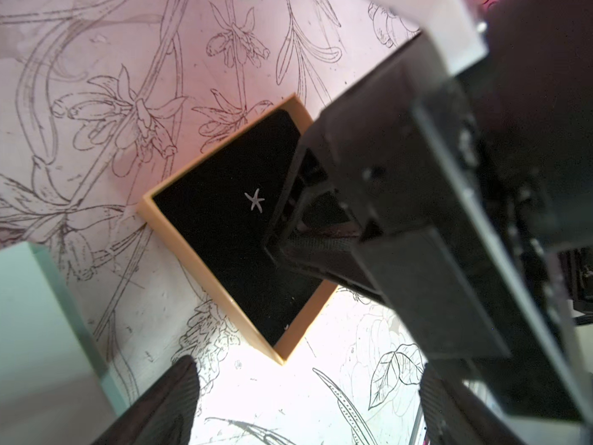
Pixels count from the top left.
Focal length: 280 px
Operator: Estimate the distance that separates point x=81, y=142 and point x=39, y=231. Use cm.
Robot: I'd say 3.6 centimeters.
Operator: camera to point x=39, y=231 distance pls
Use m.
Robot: Its depth is about 0.113 meters.
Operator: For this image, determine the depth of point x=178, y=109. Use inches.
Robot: It's about 5.7 inches away.
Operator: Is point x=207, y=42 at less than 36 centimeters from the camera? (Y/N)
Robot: Y
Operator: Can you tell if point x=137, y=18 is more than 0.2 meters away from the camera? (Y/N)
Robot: N
